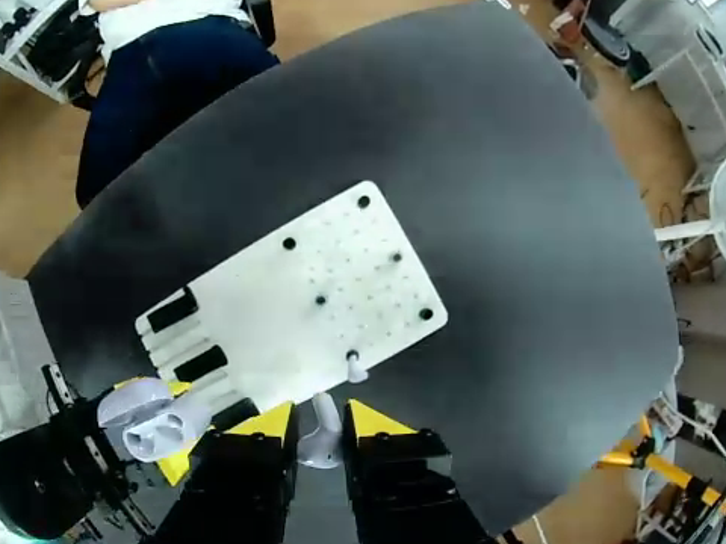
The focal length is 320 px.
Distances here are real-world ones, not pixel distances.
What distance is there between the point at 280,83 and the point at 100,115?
57.0 centimetres

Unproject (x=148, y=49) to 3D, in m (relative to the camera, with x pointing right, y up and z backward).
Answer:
(-0.470, 0.532, -0.477)

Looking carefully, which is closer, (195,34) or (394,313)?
(394,313)

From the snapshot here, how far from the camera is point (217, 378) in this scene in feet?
0.95

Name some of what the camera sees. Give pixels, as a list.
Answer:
- small white earbud (318, 434)

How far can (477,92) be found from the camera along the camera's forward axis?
325 mm

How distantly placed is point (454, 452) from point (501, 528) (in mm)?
180

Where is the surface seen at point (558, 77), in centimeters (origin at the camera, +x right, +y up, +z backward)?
(29.0, 28.3, -33.6)

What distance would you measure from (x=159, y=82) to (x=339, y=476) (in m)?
0.81

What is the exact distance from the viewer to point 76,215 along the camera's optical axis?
1021 mm

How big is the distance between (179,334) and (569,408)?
0.47 metres

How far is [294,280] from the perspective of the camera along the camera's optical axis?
0.977 feet

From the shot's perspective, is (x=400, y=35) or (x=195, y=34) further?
(x=195, y=34)

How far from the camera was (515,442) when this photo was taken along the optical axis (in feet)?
1.02

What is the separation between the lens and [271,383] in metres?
0.29

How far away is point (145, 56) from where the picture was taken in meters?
0.48

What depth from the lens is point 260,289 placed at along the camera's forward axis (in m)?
0.30
